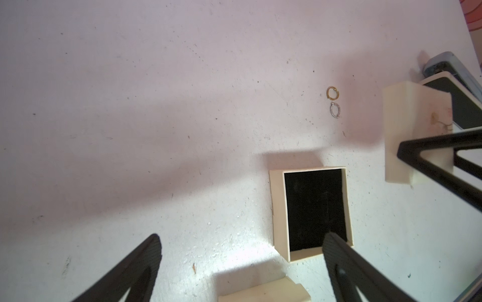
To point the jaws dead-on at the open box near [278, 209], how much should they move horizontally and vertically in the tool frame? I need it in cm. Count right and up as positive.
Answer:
(+4, -5)
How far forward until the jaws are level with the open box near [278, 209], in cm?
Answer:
7
